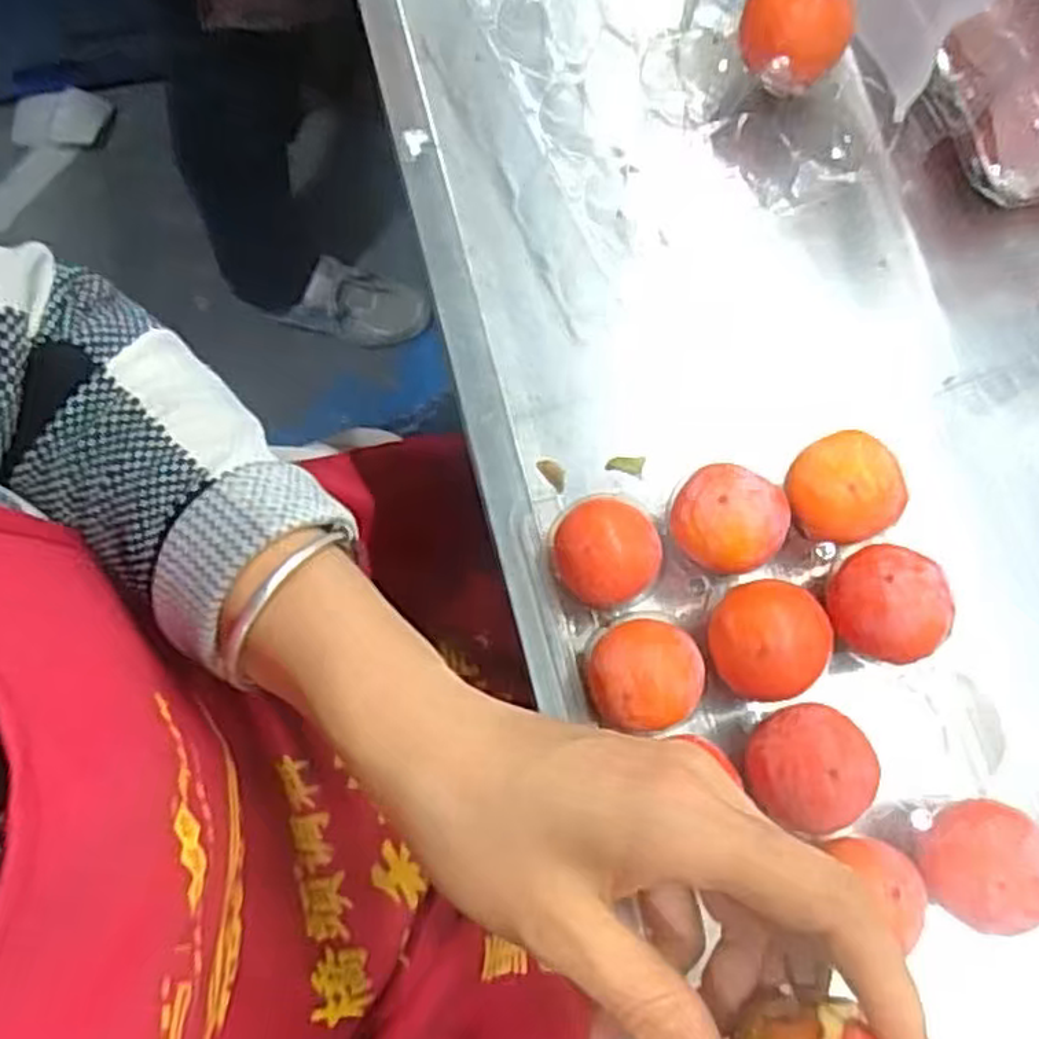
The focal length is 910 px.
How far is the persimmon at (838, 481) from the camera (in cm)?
33.7
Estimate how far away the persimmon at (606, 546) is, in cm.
33.6
